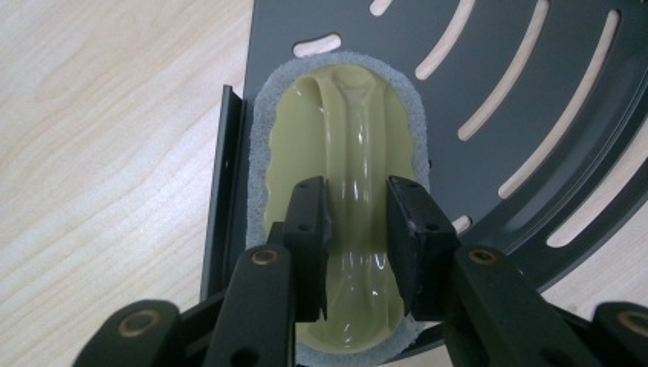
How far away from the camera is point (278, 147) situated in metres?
0.12

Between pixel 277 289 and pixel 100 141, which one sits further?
pixel 100 141

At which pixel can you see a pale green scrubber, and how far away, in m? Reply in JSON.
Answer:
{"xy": [336, 153], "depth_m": 0.102}

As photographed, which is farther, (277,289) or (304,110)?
(304,110)

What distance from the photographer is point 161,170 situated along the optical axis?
6.81 inches

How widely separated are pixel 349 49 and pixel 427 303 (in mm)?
137

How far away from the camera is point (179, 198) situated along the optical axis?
0.574 feet

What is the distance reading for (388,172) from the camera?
11.5 centimetres

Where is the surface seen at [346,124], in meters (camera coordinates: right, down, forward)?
(0.007, -0.018, 0.104)

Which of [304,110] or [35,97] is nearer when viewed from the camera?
[304,110]

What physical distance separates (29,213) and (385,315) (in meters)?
0.19

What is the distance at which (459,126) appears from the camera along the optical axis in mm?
181

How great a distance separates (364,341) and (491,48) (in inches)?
6.45

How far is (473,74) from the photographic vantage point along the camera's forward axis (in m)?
0.18

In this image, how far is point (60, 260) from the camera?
174mm

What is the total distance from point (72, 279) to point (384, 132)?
0.593ft

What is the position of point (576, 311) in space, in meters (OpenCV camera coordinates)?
(0.150, 0.076, 0.196)

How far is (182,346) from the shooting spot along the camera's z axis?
0.06 metres
